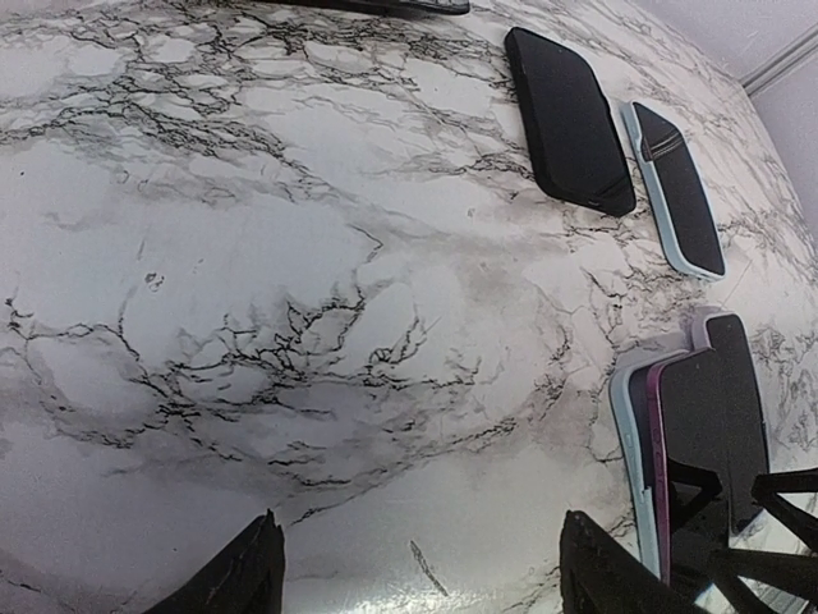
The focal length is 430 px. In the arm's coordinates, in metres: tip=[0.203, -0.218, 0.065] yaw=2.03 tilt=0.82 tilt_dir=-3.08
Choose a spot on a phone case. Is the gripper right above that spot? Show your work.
Phone case: pixel (674, 255)
Going straight down, the gripper lands at: (359, 508)
Gap right in the image ≈ 0.205 m
Gap up in the image ≈ 0.134 m
Image right, in the arm's axes = (cos(yaw), sin(yaw)) = (cos(2.03), sin(2.03)) = (-0.443, 0.896)
Image up, in the arm's axes = (-sin(yaw), cos(yaw)) = (-0.896, -0.443)
Move = gap right · image right + gap up · image up = 0.205 · (-0.443, 0.896) + 0.134 · (-0.896, -0.443) = (-0.211, 0.124) m
Target = tip + move = (0.203, -0.218) + (-0.211, 0.124) = (-0.008, -0.094) m
Length of the move = √((-0.211)² + 0.124²) = 0.245 m
Lined up (within 0.02 m)? 0.245 ≥ 0.02, so no
